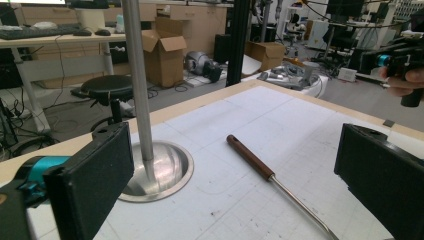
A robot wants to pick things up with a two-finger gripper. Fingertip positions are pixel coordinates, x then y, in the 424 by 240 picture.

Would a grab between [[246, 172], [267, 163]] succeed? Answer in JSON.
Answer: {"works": true}

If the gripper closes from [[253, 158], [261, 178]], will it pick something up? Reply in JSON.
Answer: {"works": false, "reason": "too_narrow"}

